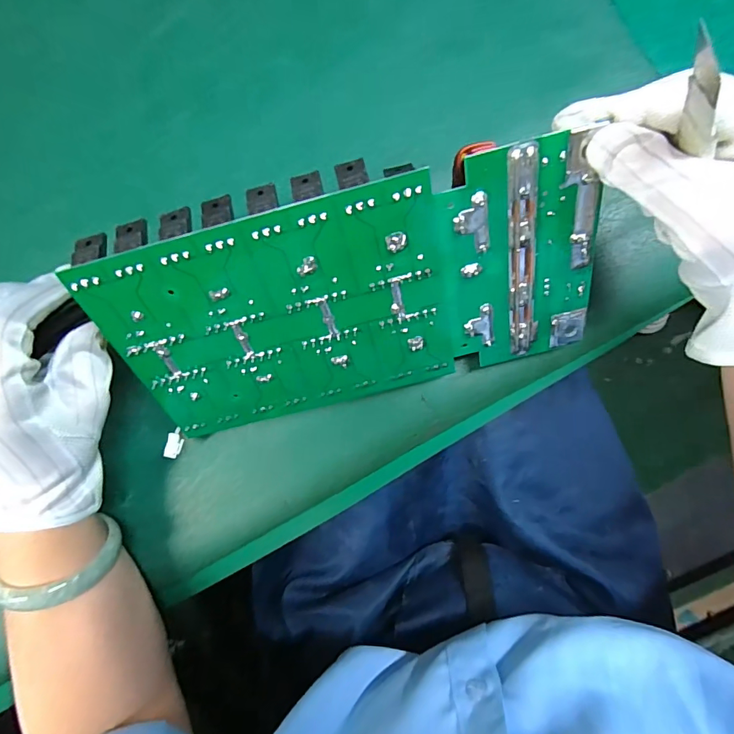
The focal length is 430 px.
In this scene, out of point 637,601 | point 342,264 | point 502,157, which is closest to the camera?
point 502,157

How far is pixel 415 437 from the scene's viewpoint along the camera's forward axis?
1.015ft

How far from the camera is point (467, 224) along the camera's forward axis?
215 mm

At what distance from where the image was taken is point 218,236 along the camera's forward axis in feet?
0.681

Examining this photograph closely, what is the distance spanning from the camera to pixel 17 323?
0.214 m

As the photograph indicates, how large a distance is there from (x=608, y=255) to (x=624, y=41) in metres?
0.146

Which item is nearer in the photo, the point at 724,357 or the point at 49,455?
the point at 724,357

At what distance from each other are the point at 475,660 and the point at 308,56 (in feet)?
1.352

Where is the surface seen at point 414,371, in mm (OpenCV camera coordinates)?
(30, 3, 275)

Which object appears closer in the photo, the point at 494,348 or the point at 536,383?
the point at 494,348

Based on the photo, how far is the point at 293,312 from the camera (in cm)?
23.8

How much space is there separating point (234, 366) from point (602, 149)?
217mm

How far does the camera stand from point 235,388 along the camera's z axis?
269 mm

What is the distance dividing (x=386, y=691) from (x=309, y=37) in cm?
43.6

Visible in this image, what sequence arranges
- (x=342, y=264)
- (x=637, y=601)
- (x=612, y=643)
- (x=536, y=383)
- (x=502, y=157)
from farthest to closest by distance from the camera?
(x=637, y=601), (x=536, y=383), (x=612, y=643), (x=342, y=264), (x=502, y=157)

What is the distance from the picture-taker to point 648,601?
0.387 metres

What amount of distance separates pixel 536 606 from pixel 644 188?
12.72 inches

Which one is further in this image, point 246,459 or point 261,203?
point 246,459

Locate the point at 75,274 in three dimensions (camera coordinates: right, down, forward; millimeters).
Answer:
(-140, -45, 209)

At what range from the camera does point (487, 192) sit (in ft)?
0.683

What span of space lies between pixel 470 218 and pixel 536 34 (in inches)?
7.44

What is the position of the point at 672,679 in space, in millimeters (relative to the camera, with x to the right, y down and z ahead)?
(162, 165, 229)

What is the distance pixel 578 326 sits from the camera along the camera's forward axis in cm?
26.5
